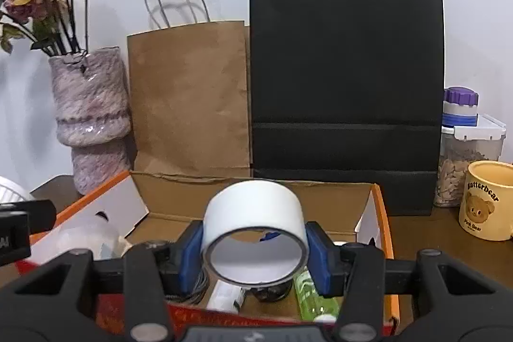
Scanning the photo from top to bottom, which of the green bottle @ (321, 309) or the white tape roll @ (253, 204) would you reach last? The green bottle
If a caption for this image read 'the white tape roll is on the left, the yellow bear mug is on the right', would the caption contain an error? No
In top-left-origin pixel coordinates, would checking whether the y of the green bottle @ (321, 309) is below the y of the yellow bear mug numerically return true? No
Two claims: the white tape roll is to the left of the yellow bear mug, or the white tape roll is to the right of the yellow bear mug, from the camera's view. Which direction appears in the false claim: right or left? Right
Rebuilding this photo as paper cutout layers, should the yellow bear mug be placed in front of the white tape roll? No
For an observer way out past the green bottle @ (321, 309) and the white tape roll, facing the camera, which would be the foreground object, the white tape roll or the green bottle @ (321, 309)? The green bottle
